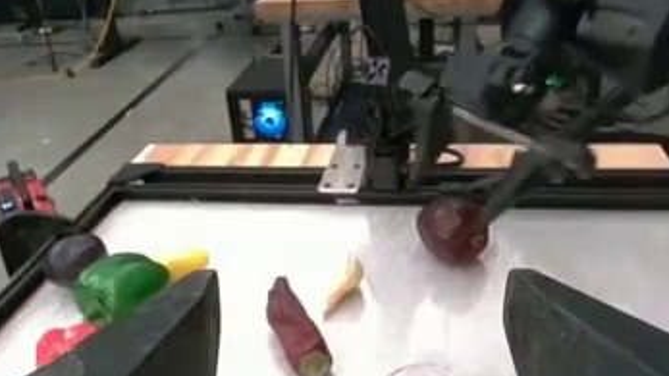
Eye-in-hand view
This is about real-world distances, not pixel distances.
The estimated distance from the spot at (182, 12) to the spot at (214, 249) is 491 cm.
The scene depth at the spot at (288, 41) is 213 cm.
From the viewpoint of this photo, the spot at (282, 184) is 84 cm away.
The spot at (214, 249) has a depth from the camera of 72 cm.
